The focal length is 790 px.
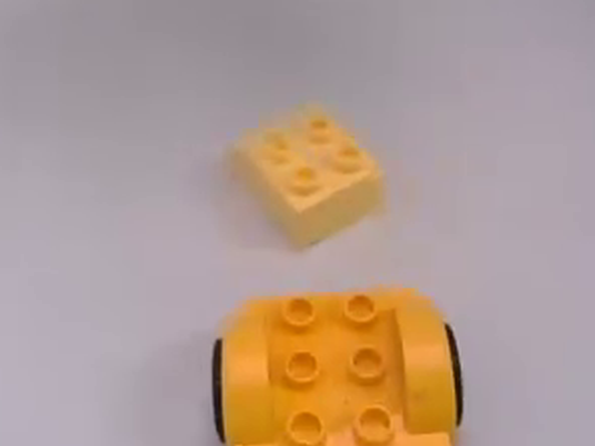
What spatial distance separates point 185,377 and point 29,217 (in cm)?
8.6

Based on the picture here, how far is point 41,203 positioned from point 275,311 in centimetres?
10.8

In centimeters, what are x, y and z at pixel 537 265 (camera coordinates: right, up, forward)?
(7.5, -1.3, 24.6)

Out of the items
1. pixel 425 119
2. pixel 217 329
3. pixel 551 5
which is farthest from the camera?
pixel 551 5

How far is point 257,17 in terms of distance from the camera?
33.7 centimetres

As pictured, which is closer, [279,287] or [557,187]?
[279,287]

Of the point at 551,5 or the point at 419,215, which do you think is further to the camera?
the point at 551,5

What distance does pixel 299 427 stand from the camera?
192 millimetres

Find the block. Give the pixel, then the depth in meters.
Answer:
(309,175), 0.249 meters

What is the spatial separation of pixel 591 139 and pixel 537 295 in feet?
0.243

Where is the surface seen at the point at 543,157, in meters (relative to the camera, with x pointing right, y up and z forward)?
(0.087, 0.024, 0.275)

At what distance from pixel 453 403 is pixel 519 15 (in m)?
0.200

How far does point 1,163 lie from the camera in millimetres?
286

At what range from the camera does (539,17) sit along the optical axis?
327 millimetres

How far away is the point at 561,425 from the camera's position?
0.698 feet

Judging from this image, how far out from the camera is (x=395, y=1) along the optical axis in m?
0.340

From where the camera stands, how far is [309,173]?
0.818ft

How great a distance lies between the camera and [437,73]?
308mm
